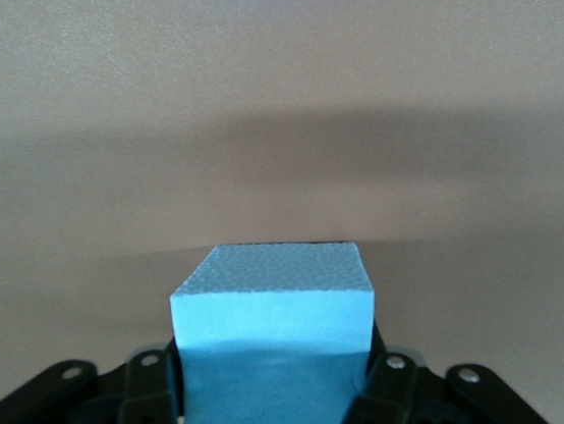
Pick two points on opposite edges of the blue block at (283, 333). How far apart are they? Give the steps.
Actual size ≈ 5.8 cm
Edge pixels: (174, 333), (371, 333)
Size in pixels = 371 − 174 = 197 px
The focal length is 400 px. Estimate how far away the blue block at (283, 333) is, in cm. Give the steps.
Distance = focal length × actual size / size in pixels = 400 × 5.8 / 197 = 11.8 cm
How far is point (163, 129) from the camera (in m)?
0.16
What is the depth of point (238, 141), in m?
0.16
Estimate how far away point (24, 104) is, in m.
0.15
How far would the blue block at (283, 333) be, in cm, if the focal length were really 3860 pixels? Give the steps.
Distance = focal length × actual size / size in pixels = 3860 × 5.8 / 197 = 113.6 cm
